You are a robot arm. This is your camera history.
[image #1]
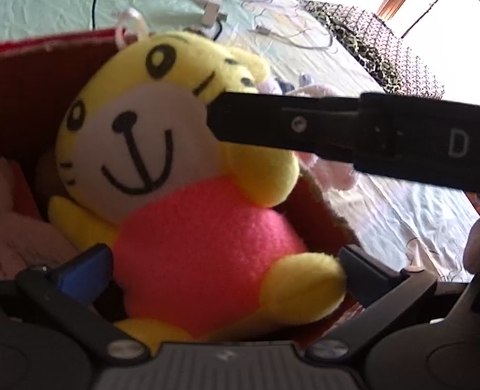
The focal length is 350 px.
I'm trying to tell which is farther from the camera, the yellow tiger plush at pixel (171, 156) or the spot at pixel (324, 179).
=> That would be the spot at pixel (324, 179).
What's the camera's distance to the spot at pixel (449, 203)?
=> Depth: 469 mm.
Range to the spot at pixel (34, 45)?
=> Its depth is about 146 mm.
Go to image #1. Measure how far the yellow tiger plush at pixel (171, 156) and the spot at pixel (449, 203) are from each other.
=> The distance is about 476 mm.
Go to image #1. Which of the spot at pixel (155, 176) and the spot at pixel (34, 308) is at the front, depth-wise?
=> That would be the spot at pixel (34, 308).
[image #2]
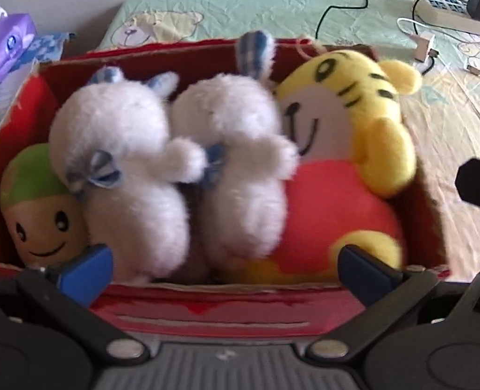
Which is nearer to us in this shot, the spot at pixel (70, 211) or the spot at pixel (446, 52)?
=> It's the spot at pixel (70, 211).
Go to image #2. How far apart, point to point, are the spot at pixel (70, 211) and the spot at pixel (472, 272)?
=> Looks like 343 mm.
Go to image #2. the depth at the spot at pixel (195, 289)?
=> It's about 154 mm away.
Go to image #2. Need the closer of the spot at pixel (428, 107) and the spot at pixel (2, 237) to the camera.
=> Looks like the spot at pixel (2, 237).
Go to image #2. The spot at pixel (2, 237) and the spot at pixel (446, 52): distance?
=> 629 mm or so.
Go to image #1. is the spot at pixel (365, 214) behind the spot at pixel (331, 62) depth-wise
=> no
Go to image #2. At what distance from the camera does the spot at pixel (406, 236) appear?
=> Its depth is about 192 mm.
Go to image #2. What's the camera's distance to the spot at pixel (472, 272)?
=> Looks like 272 mm.
